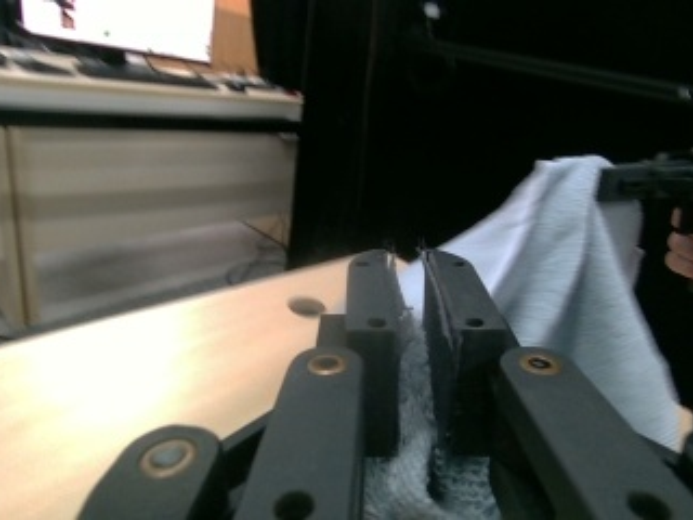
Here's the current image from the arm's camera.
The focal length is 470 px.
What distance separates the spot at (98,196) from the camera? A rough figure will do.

Somewhere near 151 centimetres.

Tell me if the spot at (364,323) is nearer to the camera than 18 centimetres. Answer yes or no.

Yes

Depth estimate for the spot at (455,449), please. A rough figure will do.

The spot at (455,449) sits about 8 centimetres away.

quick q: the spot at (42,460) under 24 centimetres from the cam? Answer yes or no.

No

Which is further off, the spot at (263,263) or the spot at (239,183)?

The spot at (263,263) is farther.

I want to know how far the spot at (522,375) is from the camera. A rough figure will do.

Maybe 7 centimetres.

